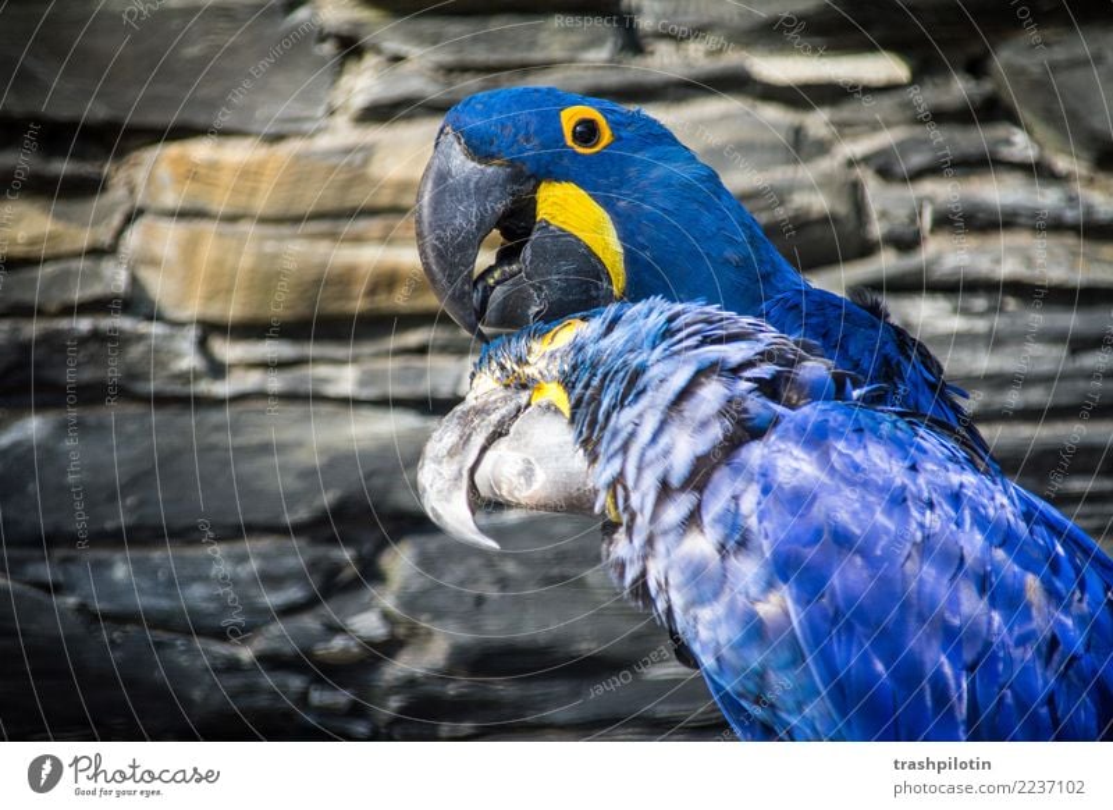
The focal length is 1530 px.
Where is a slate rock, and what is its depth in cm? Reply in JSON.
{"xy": [521, 639], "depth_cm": 90.5}
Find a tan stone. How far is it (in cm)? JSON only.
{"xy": [273, 272], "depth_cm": 90.5}
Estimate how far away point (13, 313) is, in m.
0.90
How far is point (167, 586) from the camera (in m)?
0.90
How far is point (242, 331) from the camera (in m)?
0.91
